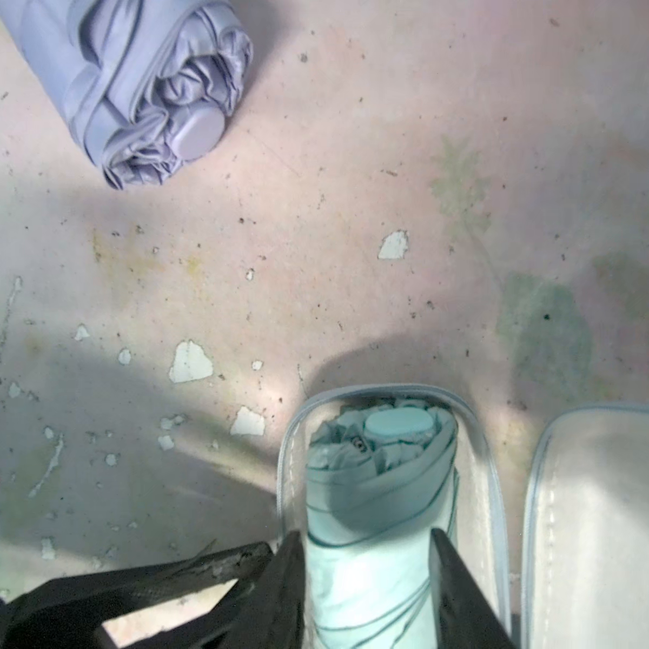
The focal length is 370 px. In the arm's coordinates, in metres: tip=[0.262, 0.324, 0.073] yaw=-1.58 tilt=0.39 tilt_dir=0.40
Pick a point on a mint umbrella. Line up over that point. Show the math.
Mint umbrella: pixel (373, 477)
Going straight down, the gripper lands at: (368, 509)
Error right in the picture ~ 0.002 m
Error up in the picture ~ 0.008 m
Picture right, in the arm's axes = (cos(yaw), sin(yaw)) = (cos(-1.58), sin(-1.58)) = (-0.009, -1.000)
Picture up, in the arm's axes = (-sin(yaw), cos(yaw)) = (1.000, -0.009)
Move = error right * picture right + error up * picture up = 0.002 * (-0.009, -1.000) + 0.008 * (1.000, -0.009) = (0.008, -0.002) m
Goal = tip + move = (0.262, 0.324) + (0.008, -0.002) = (0.270, 0.322) m
Length of the move = sqrt(0.008**2 + (-0.002)**2) = 0.008 m
Already lined up (within 0.02 m)? 0.008 < 0.02, so yes
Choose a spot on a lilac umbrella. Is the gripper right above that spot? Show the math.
Lilac umbrella: pixel (137, 83)
Going straight down, the gripper lands at: (368, 509)
Error right in the picture ~ -0.073 m
Error up in the picture ~ 0.120 m
Picture right, in the arm's axes = (cos(yaw), sin(yaw)) = (cos(-1.58), sin(-1.58)) = (-0.009, -1.000)
Picture up, in the arm's axes = (-sin(yaw), cos(yaw)) = (1.000, -0.009)
Move = error right * picture right + error up * picture up = -0.073 * (-0.009, -1.000) + 0.120 * (1.000, -0.009) = (0.121, 0.072) m
Goal = tip + move = (0.262, 0.324) + (0.121, 0.072) = (0.383, 0.396) m
Length of the move = sqrt(0.121**2 + 0.072**2) = 0.141 m
Lined up (within 0.02 m)? 0.141 >= 0.02, so no
